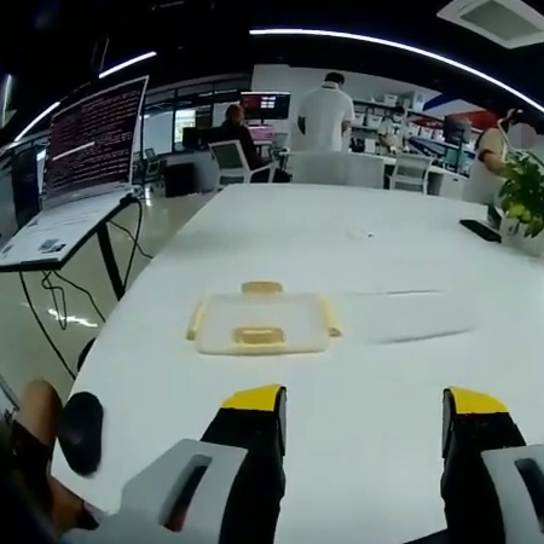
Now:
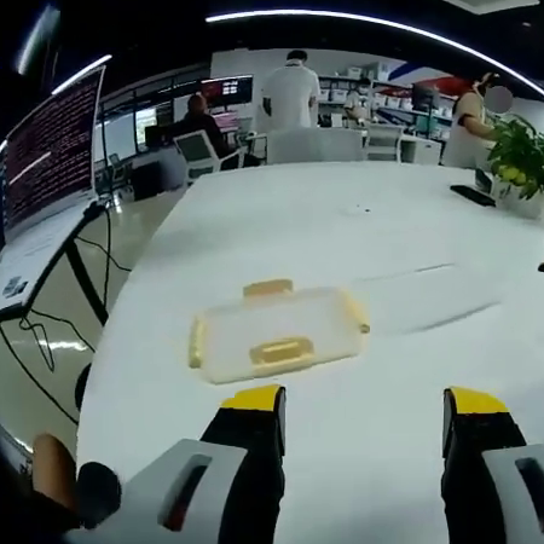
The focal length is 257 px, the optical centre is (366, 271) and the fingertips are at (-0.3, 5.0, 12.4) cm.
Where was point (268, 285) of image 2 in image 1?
[263, 285]
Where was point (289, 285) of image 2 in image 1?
[279, 288]
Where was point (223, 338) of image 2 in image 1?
[217, 320]
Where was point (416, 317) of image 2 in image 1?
[390, 331]
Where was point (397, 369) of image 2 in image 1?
[356, 369]
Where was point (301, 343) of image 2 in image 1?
[275, 332]
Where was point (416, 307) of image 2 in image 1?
[391, 323]
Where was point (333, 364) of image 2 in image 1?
[302, 356]
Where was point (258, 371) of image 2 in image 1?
[239, 349]
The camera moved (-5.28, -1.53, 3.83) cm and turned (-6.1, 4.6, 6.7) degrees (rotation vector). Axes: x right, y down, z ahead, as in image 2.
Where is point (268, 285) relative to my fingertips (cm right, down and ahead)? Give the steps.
Same point in image 1: (263, 285)
Lens distortion: too large to triangulate
Depth ~ 28.7 cm
Right of the camera ~ -11.5 cm
Down from the camera ~ 1.7 cm
From the fingertips = (right, down, depth) - fingertips = (-11.5, 1.7, 28.7) - (-0.3, 5.0, 12.4) = (-11.2, -3.3, 16.3) cm
Would closing now pinch that exact spot? no
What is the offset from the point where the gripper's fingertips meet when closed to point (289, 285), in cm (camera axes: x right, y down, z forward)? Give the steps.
Same point in image 1: (279, 288)
Lens distortion: small
Corrected for the turn = (279, 288) rotated by (6.1, -4.6, -6.7) degrees = (257, 272)
Parallax in x = 257 - 289 = -32 px
Pixels from centre = 257 - 366 = -109 px
Depth = (focal length * move right - pixels from centre * move ahead) / parallax = (257 * (-5.28) - (-109) * 3.83) / (-32) = (-1356.96 - (-417.47)) / (-32) = -939.49 / (-32) = 29.4 cm
Right of the camera ~ -9.1 cm
Down from the camera ~ 1.7 cm
From the fingertips = (right, down, depth) - fingertips = (-9.1, 1.7, 29.4) - (-0.3, 5.0, 12.4) = (-8.8, -3.3, 17.0) cm
Would closing now pinch that exact spot? no
